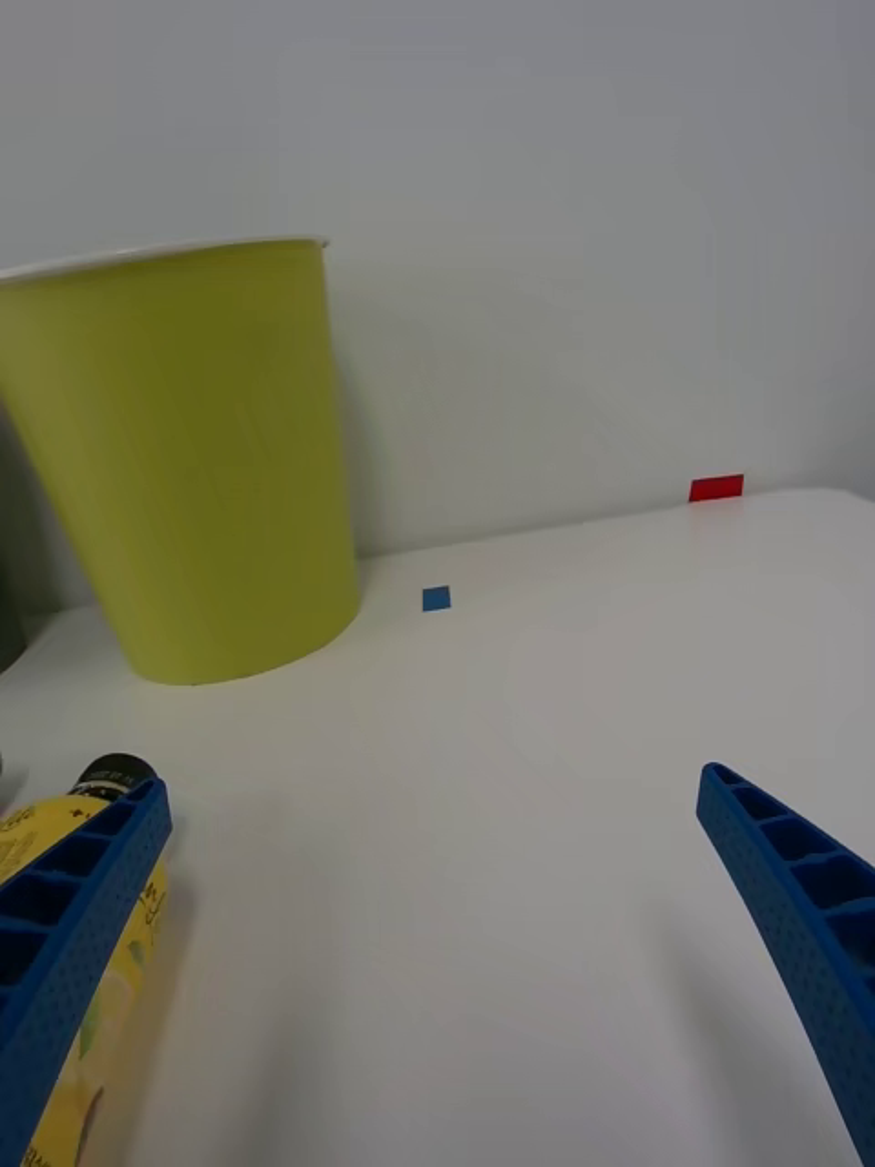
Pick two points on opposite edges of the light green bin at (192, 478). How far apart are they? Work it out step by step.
Physical span ≈ 23.2 cm
Edge pixels: (154, 253), (199, 684)
Span in the image = √((199 - 154)² + (684 - 253)²) = 433 px
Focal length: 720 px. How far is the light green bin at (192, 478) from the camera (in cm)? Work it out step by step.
Depth = focal length × physical span / span in the image = 720 × 23.2 / 433 = 38.6 cm
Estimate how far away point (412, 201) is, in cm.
48.2
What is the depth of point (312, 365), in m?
0.405
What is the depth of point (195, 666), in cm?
41.8
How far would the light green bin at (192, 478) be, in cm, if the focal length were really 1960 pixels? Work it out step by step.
Depth = focal length × physical span / span in the image = 1960 × 23.2 / 433 = 105.0 cm
